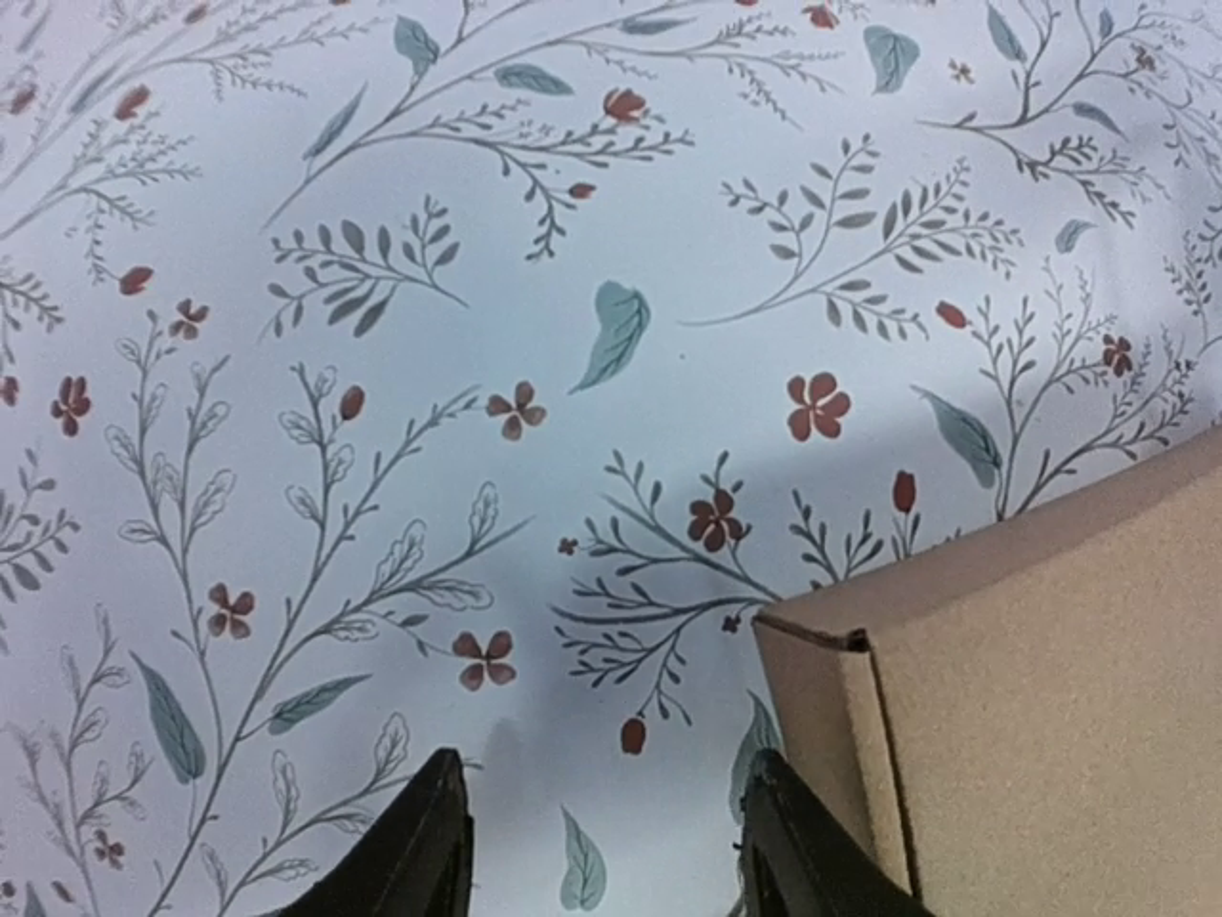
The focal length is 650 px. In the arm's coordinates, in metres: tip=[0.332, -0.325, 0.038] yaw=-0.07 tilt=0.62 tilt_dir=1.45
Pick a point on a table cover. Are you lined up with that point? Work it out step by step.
Table cover: at (468, 348)
Where the gripper would land if it went straight down: (601, 727)
Offset right in the image: about -0.030 m
Offset up in the image: about 0.083 m
Image right, in the arm's axes = (cos(yaw), sin(yaw)) = (cos(-0.07), sin(-0.07)) = (0.998, -0.070)
Image up, in the arm's axes = (-sin(yaw), cos(yaw)) = (0.070, 0.998)
Move = offset right * image right + offset up * image up = -0.030 * (0.998, -0.070) + 0.083 * (0.070, 0.998) = (-0.024, 0.085) m
Target = tip + move = (0.332, -0.325) + (-0.024, 0.085) = (0.308, -0.240) m
Distance to move = sqrt((-0.024)^2 + 0.085^2) = 0.088 m
Lined up (within 0.02 m)? 0.088 >= 0.02, so no
